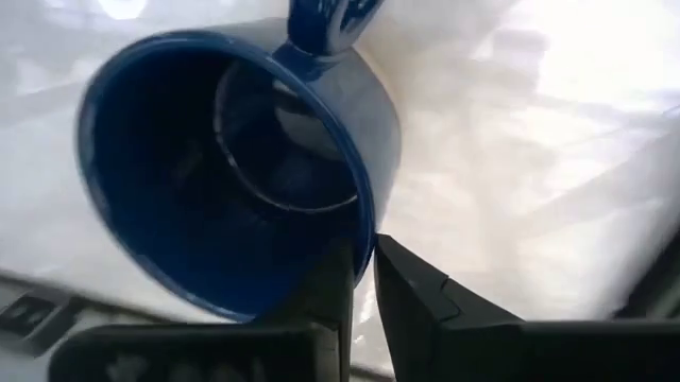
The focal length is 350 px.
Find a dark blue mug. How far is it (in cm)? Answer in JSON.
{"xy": [239, 137], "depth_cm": 17.7}
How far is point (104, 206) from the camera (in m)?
0.124
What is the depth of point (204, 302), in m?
0.132
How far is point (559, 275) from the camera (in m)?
0.198
